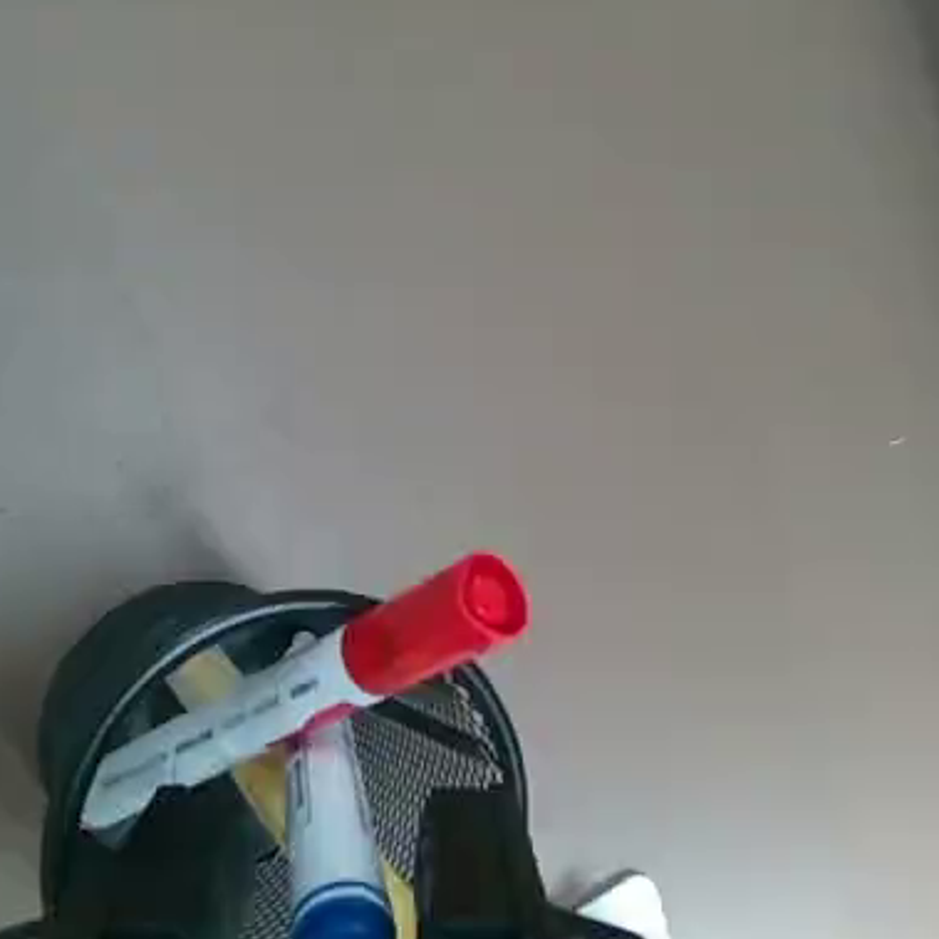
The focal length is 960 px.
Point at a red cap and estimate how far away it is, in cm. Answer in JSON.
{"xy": [469, 610], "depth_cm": 14.5}
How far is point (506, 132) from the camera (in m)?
0.29
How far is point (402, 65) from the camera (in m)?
0.28
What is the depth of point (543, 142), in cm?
30.1
